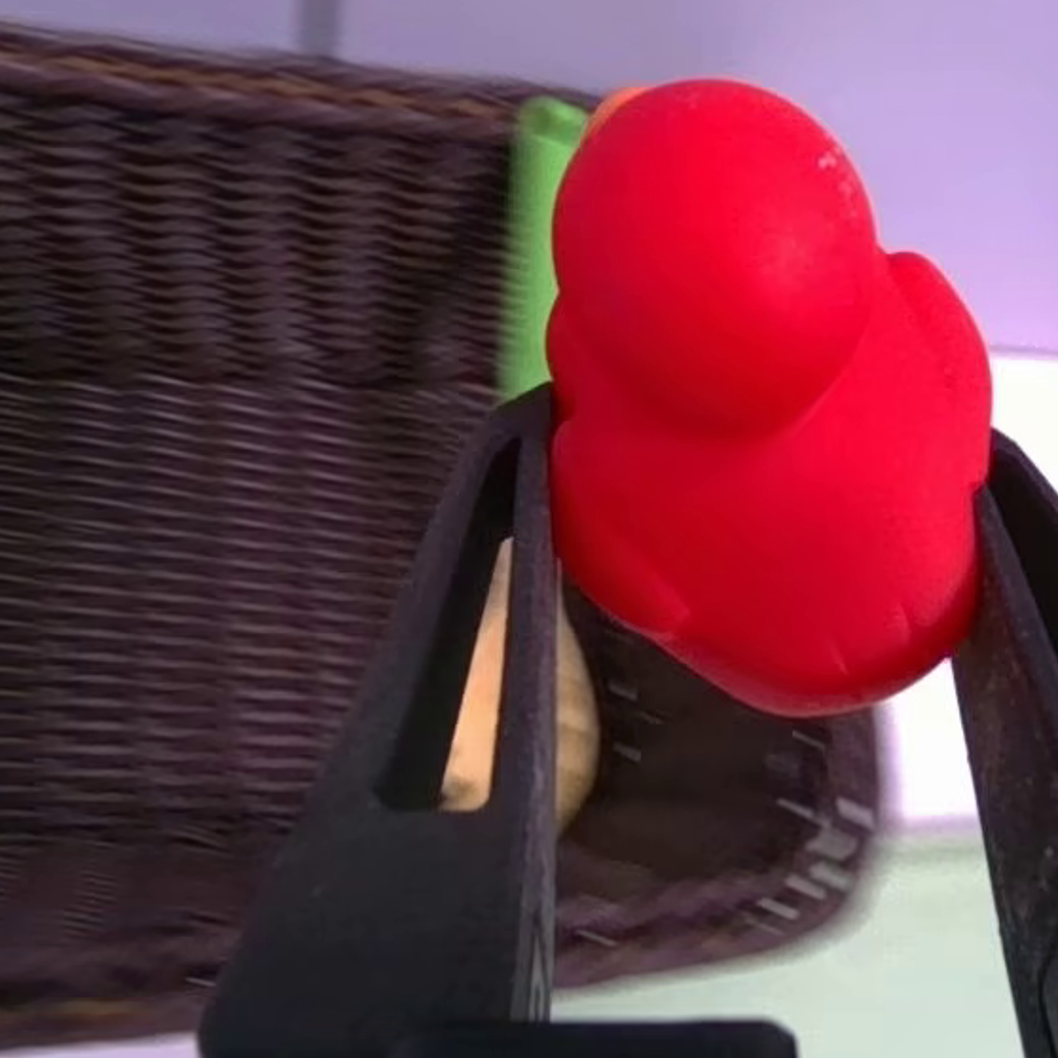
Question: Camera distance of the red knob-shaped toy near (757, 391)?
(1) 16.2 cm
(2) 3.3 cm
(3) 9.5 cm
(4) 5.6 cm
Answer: 3

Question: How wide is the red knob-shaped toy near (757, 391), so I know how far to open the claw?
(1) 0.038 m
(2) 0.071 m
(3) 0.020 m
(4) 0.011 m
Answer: 1

